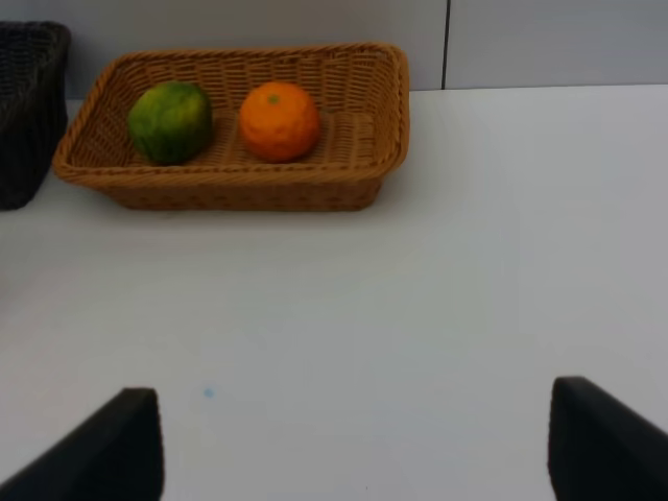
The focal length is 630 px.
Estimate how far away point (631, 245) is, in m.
0.50
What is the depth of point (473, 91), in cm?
66.5
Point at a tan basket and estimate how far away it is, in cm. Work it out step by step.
Pixel: (240, 187)
Endpoints: (66, 133), (409, 126)
Apparent span = sqrt((409 - 66)^2 + (133 - 126)^2) = 343 px
Actual span ≈ 29.3 cm
Depth = focal length * actual span / apparent span = 630 * 29.3 / 343 = 53.8 cm
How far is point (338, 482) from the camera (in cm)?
38.2
